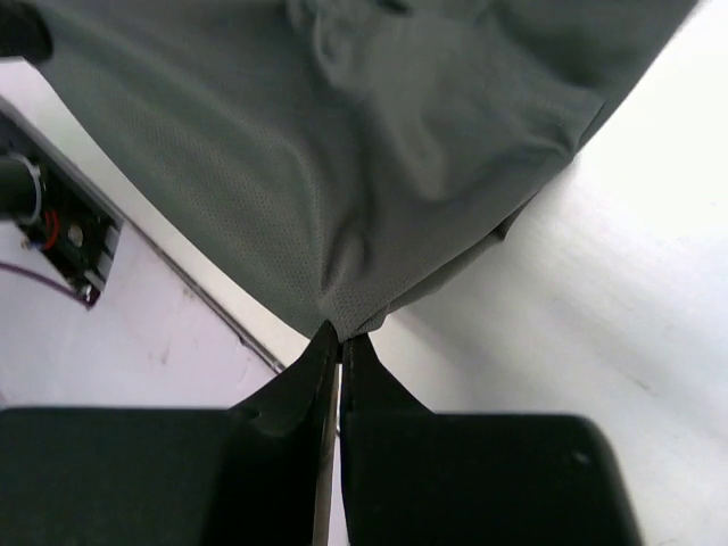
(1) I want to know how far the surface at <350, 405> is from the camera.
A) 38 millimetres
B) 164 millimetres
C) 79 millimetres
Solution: C) 79 millimetres
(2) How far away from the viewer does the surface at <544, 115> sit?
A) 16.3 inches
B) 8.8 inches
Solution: B) 8.8 inches
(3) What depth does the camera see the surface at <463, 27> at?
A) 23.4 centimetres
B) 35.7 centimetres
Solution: A) 23.4 centimetres
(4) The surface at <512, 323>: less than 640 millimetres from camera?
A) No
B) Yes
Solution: B) Yes
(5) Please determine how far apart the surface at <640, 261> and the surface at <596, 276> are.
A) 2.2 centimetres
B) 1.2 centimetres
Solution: A) 2.2 centimetres
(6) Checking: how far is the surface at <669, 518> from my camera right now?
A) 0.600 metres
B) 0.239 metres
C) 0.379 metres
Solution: B) 0.239 metres
